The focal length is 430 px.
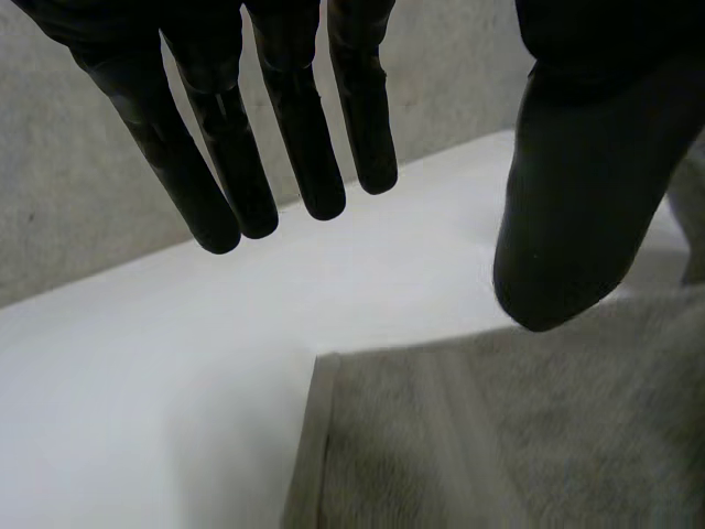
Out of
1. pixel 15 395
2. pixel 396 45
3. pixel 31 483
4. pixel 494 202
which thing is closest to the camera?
pixel 31 483

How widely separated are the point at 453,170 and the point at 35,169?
0.58m

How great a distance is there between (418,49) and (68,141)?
58.1 centimetres

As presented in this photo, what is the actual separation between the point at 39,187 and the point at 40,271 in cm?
11.3

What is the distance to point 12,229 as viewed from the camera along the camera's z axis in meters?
0.55

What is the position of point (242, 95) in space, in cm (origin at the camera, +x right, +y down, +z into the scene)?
(-16.6, -26.0, 64.8)

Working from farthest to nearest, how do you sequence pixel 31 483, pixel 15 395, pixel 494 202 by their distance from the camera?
pixel 494 202, pixel 15 395, pixel 31 483

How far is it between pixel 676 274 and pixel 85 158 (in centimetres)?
66.0

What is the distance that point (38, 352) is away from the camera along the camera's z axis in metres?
0.41

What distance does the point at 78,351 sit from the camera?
15.48 inches

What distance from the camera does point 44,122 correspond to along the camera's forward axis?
0.53 metres

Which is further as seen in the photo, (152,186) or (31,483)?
(152,186)

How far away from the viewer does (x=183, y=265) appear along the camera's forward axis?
0.55m

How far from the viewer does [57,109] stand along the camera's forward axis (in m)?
0.54

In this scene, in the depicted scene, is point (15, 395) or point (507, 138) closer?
point (15, 395)

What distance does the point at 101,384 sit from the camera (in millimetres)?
335

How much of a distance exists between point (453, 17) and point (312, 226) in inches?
20.44

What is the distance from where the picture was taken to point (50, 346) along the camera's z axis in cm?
41.4

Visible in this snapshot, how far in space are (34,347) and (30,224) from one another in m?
0.22

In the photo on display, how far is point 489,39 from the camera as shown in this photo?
0.85m

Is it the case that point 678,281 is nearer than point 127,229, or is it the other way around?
point 678,281

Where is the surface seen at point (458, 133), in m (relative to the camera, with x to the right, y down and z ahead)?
(0.214, -0.273, 0.876)

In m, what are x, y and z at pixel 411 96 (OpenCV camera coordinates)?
(0.107, -0.317, 0.796)
